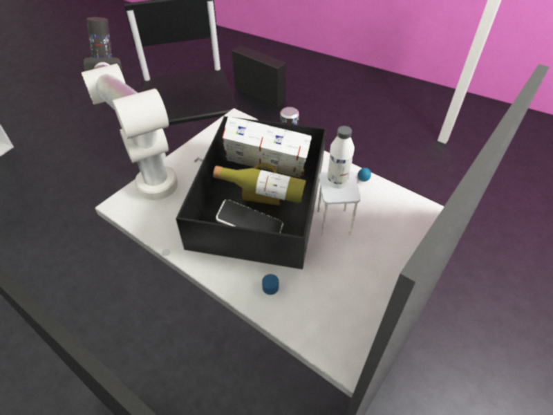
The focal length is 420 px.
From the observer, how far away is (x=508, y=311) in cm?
185.6

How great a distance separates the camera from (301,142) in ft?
3.441

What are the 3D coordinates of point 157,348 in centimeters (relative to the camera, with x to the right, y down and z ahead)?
(-49.0, 58.0, 174.4)

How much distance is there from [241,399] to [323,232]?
0.891 metres

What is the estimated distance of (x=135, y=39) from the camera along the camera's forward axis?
2.086m

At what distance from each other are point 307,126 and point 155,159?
426 millimetres

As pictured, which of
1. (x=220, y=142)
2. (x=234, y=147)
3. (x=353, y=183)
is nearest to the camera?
(x=353, y=183)

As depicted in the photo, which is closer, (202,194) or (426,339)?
(202,194)

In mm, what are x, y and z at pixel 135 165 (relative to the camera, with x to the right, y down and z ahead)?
(-828, -245, 2487)

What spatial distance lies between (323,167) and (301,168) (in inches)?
6.26

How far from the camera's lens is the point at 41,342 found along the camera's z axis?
69.44 inches

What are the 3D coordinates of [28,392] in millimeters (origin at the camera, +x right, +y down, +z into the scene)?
(-950, 709, 1628)

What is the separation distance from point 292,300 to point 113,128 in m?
2.187

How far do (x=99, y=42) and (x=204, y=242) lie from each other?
752 millimetres

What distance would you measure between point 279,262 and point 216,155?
0.373m

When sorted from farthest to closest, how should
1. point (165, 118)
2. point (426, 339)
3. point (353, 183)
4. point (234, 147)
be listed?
point (426, 339) > point (234, 147) > point (353, 183) > point (165, 118)

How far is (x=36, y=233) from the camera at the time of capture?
2.149 metres

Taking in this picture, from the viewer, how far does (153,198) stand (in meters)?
1.162

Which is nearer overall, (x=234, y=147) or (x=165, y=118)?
(x=165, y=118)

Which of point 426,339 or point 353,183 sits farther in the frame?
point 426,339

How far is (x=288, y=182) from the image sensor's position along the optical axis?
1.049m

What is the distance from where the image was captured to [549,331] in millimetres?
1793

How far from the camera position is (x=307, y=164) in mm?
1267
